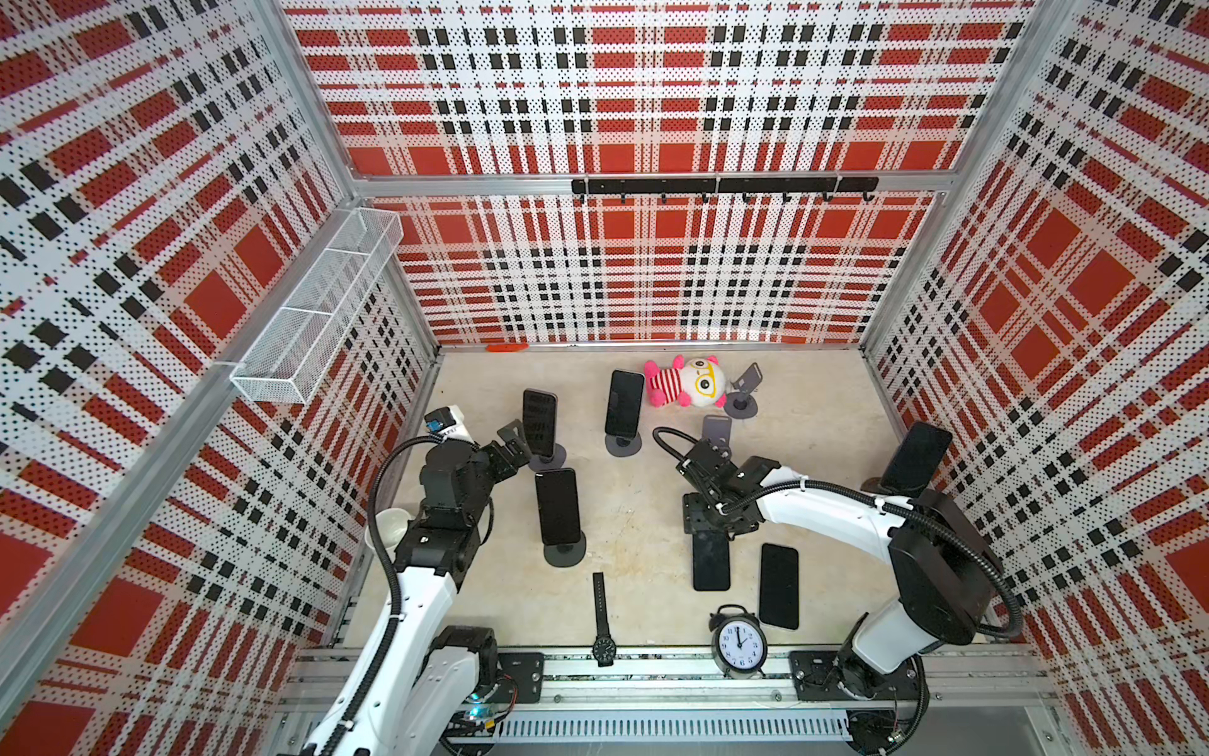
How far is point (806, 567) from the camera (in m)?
0.86
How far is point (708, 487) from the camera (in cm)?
68.4
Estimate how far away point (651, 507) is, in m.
0.95
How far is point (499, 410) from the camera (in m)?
1.12
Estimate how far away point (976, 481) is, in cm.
89.8
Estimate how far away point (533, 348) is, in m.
1.30
